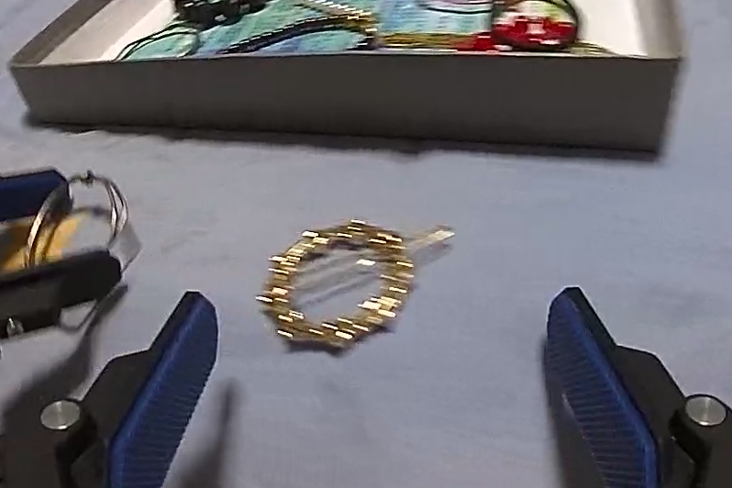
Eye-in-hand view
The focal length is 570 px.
Query: Would the test x < width / 2 evaluate to true for the grey tray at (611,102)?
Result: No
Query: If someone looks at this photo as it is, which side, right or left, should they search for the grey tray at (611,102)?
Result: Right
